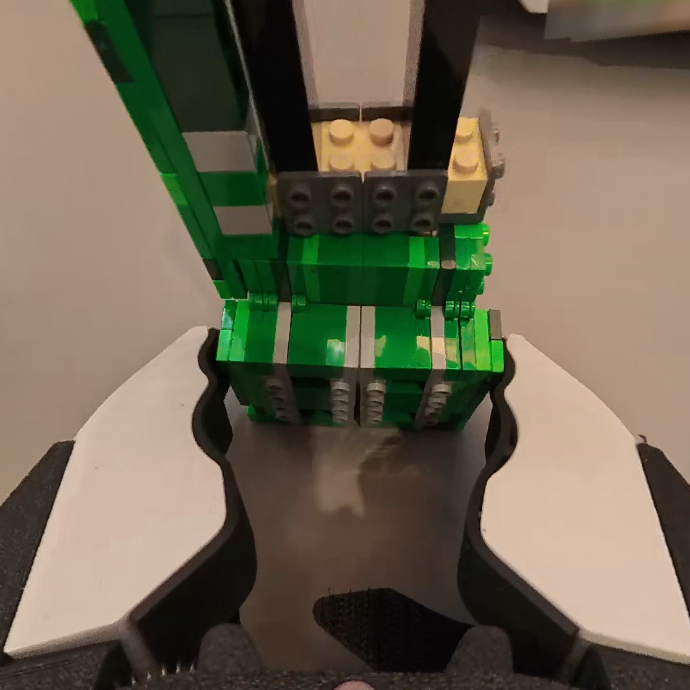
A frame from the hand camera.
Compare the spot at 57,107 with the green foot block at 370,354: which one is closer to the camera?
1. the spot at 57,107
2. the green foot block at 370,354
2
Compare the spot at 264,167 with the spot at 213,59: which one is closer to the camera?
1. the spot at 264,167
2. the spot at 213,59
2
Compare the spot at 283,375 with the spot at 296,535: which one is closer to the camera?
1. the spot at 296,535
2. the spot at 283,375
2
